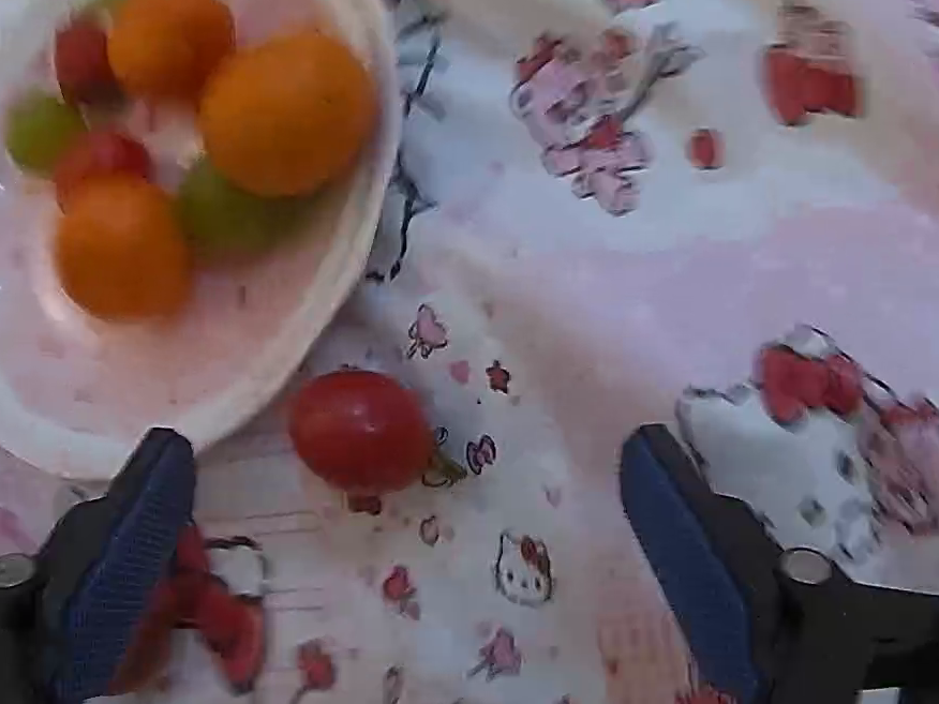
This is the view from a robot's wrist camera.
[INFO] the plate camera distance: 199 millimetres
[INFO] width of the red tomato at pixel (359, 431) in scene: 30 millimetres
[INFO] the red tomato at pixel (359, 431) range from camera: 144 millimetres
